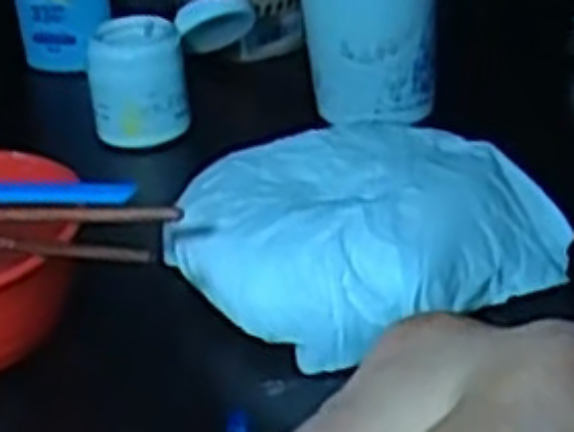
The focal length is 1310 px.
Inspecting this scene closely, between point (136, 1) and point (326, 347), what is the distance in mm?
344

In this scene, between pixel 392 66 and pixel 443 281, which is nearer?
pixel 443 281

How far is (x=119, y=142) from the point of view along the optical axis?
598mm

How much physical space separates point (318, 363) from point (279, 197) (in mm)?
67

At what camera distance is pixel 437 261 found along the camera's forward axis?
17.05 inches

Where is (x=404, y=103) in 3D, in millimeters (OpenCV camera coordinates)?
(53, -51, 588)

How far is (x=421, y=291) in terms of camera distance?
429mm

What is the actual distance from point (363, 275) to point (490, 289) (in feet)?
0.170

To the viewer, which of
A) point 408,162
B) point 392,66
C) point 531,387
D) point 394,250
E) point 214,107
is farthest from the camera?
point 214,107

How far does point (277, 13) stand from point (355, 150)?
20.3 centimetres

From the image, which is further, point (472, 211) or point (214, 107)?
point (214, 107)

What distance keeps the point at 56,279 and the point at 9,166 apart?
0.067 m

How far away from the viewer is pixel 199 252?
17.99 inches

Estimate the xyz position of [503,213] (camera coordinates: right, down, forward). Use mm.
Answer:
(76, -1, 456)

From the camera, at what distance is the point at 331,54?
58.1cm

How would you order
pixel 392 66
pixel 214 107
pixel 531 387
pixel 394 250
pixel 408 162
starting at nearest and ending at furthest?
1. pixel 531 387
2. pixel 394 250
3. pixel 408 162
4. pixel 392 66
5. pixel 214 107

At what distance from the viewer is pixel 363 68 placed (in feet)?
1.898

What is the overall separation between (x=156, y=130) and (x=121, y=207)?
162 millimetres

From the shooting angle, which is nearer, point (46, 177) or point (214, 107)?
point (46, 177)

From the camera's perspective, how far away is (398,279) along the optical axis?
425 millimetres

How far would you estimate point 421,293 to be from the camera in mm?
429

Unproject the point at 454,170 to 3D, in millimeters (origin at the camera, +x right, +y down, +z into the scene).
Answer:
(60, -16, 465)

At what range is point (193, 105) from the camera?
2.059 ft
